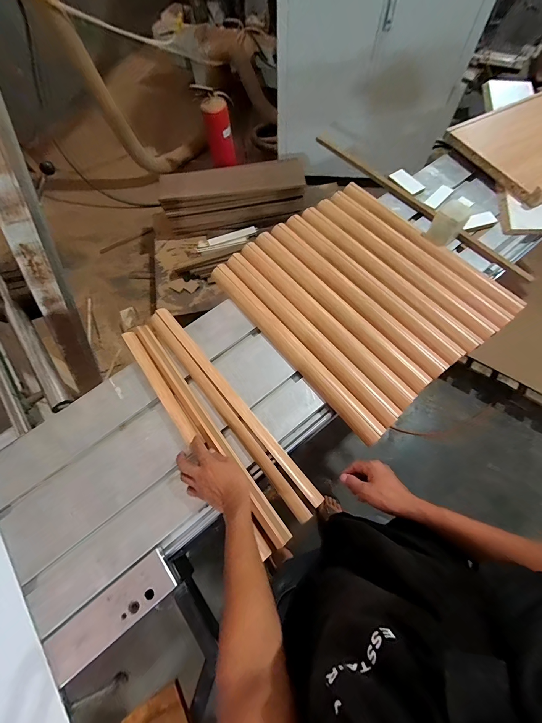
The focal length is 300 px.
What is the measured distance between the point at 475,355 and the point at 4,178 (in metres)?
2.545

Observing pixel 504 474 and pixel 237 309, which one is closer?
pixel 237 309

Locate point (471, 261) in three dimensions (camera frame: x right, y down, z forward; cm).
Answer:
(53.0, -26.5, 80.6)

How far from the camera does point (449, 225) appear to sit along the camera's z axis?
2.560 feet

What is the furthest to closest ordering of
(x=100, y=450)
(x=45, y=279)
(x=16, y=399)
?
(x=45, y=279) → (x=16, y=399) → (x=100, y=450)

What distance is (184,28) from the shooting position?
1852 mm

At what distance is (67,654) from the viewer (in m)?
0.509

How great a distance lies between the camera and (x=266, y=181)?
1.660 meters

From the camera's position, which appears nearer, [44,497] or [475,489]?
[44,497]

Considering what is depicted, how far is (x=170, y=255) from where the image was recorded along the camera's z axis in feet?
5.749

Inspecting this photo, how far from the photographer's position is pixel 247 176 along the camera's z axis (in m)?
1.655

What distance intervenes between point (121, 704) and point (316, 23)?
287.2 centimetres

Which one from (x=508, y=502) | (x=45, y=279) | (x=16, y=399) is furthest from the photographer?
(x=508, y=502)

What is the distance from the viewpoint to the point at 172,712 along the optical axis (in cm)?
48.6

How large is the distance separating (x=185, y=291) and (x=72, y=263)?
866 millimetres

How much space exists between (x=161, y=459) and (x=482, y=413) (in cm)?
151.4

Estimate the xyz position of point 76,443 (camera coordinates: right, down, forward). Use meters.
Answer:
(-0.409, 0.173, 0.642)

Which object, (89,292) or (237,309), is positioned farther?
(89,292)

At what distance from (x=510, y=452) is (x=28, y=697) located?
172.5 centimetres

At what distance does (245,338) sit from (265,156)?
198.2 cm

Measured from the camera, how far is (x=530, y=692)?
152mm

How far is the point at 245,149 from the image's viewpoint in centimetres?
206.8

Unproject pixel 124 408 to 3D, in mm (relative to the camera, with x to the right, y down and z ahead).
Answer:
(-321, 102, 667)
